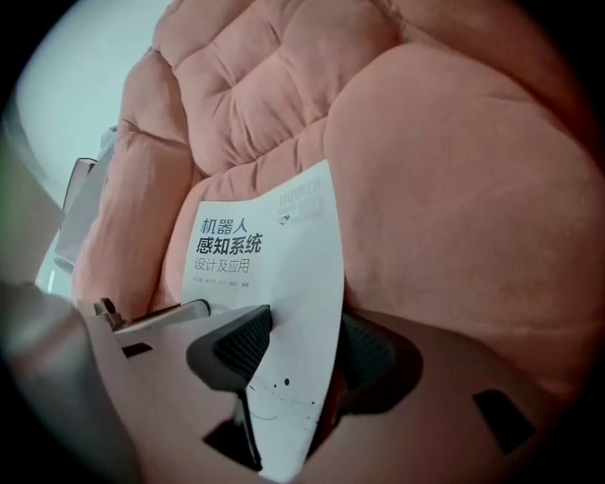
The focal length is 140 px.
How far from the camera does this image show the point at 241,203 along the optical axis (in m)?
0.156

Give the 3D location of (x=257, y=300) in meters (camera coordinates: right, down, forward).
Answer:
(-0.043, 0.059, 0.125)

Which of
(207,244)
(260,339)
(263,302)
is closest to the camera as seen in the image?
(260,339)

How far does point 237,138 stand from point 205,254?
17.1 cm

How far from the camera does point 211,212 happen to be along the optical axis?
0.164 metres

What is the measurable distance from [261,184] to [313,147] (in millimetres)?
69

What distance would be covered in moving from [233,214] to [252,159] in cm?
10.0

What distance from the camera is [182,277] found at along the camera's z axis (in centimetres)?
14.2

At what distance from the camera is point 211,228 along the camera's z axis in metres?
0.155

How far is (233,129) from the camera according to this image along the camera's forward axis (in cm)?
17.0

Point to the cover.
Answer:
(273, 284)

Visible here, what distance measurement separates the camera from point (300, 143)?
138 millimetres

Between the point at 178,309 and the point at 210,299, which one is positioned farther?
the point at 210,299

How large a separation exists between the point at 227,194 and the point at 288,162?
91 millimetres

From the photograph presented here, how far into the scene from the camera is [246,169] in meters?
0.178

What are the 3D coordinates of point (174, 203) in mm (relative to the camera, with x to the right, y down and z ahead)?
(-210, -56, 183)

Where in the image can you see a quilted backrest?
[255, 84]

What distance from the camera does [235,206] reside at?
0.157m

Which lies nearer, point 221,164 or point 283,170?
point 283,170
